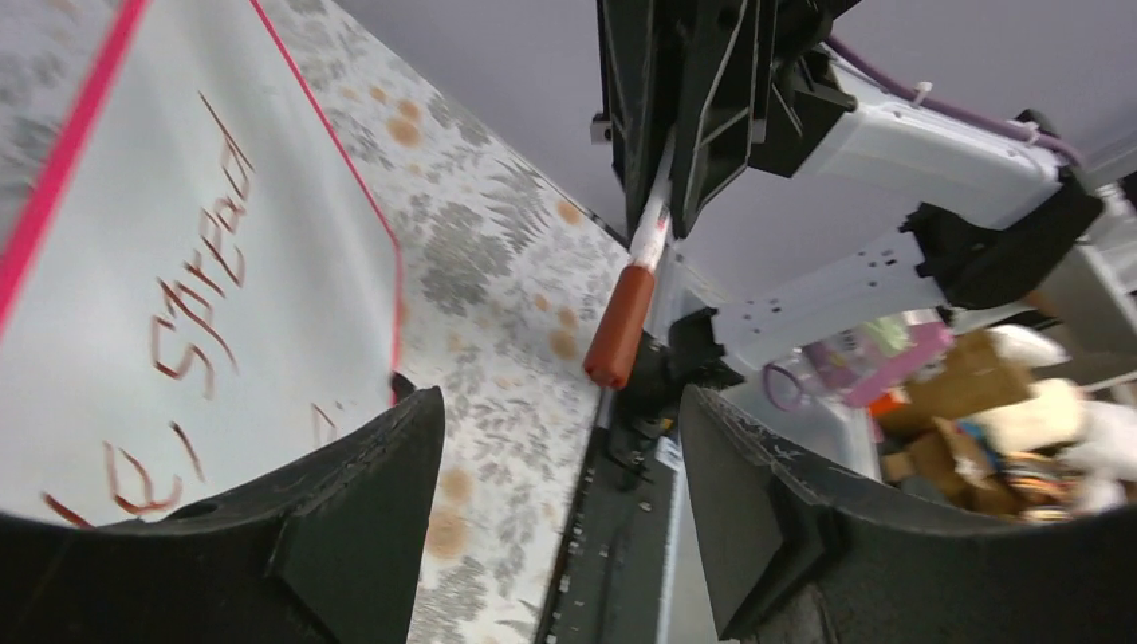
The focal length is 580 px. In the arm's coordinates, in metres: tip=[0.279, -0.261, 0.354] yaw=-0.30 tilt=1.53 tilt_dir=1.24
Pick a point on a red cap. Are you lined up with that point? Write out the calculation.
Red cap: at (621, 322)
Spot straight below the gripper: (256, 611)
Gap right in the image ≈ 0.008 m
Gap up in the image ≈ 0.019 m
Image right, in the arm's axes = (cos(yaw), sin(yaw)) = (cos(-0.30), sin(-0.30)) = (0.955, -0.296)
Image up, in the arm's axes = (-sin(yaw), cos(yaw)) = (0.296, 0.955)
Move = gap right × image right + gap up × image up = 0.008 × (0.955, -0.296) + 0.019 × (0.296, 0.955) = (0.013, 0.016) m
Goal = tip + move = (0.279, -0.261) + (0.013, 0.016) = (0.292, -0.245) m
Length of the move = √(0.013² + 0.016²) = 0.021 m
Lined up (within 0.02 m)? 0.021 ≥ 0.02, so no
